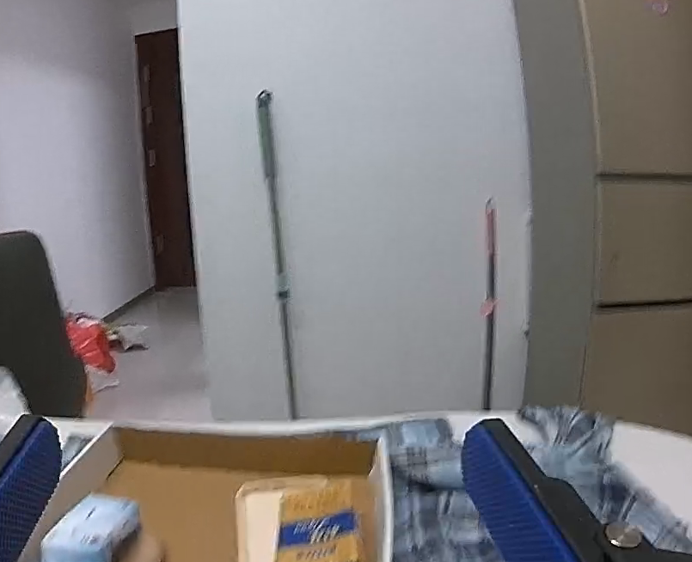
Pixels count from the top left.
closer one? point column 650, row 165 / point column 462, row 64 Point column 650, row 165 sits closer.
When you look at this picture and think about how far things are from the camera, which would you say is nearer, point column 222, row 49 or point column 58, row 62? point column 222, row 49
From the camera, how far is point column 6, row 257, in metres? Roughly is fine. Maybe 1.0 m.
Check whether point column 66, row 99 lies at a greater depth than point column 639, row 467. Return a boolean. true
